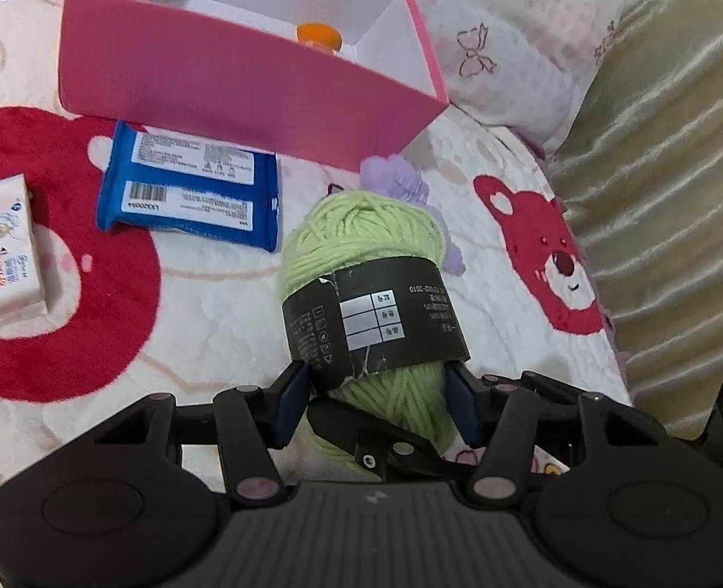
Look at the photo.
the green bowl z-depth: Not visible.
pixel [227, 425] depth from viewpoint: 84 mm.
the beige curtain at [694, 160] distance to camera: 565 mm.
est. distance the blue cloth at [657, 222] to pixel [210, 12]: Blue cloth not found.
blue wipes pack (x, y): [191, 187]
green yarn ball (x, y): [364, 246]
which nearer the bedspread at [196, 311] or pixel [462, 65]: The bedspread at [196, 311].
